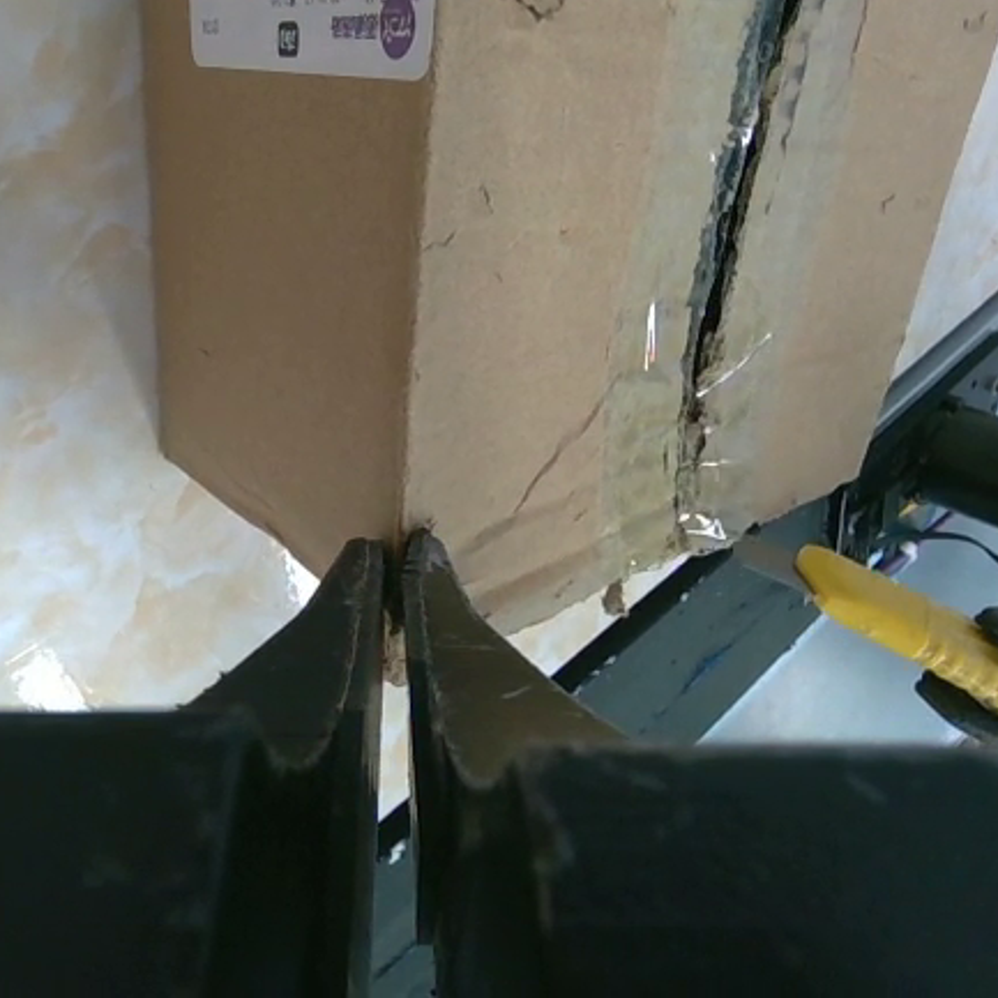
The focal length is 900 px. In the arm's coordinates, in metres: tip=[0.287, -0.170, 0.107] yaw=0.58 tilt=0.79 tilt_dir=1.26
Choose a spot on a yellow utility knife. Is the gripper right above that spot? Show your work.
Yellow utility knife: at (939, 639)
Going straight down, the gripper lands at: (279, 486)
Gap right in the image ≈ 0.113 m
Gap up in the image ≈ -0.039 m
Image right, in the arm's axes = (cos(yaw), sin(yaw)) = (cos(0.58), sin(0.58)) = (0.836, 0.548)
Image up, in the arm's axes = (-sin(yaw), cos(yaw)) = (-0.548, 0.836)
Move = gap right × image right + gap up × image up = 0.113 × (0.836, 0.548) + (-0.039) × (-0.548, 0.836) = (0.116, 0.029) m
Goal = tip + move = (0.287, -0.170) + (0.116, 0.029) = (0.403, -0.141) m
Distance to move = √(0.116² + 0.029²) = 0.120 m
Lined up (within 0.02 m)? 0.120 ≥ 0.02, so no
